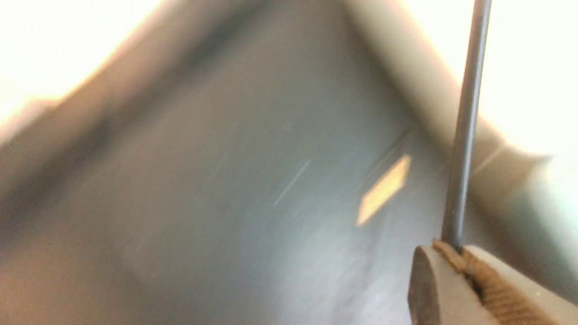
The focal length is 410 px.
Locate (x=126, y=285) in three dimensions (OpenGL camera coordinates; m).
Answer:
(-0.109, -0.074, -0.263)

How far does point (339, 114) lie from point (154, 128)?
13.2 cm

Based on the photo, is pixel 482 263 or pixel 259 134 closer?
pixel 482 263

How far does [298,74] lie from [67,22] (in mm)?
154

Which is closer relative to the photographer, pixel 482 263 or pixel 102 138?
pixel 482 263

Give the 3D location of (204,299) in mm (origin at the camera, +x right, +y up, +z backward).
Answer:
(-60, -84, -266)

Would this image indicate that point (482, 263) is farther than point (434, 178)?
No

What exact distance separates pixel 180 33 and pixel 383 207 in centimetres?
18.6

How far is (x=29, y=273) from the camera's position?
0.847 ft

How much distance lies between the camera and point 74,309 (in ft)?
0.835

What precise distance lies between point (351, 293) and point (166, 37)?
21.3 centimetres

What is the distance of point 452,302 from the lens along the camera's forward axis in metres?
0.087

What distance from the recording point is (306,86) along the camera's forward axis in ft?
0.999

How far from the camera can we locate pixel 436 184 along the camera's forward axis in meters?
0.292

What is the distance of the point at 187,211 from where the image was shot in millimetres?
278

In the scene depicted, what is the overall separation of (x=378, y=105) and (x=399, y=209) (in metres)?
0.077

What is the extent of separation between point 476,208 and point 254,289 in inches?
6.33

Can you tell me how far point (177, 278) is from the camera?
0.267m

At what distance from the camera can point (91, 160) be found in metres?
0.278

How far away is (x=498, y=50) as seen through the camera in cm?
29.1

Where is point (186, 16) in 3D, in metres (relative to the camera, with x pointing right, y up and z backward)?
(-0.076, 0.105, -0.280)
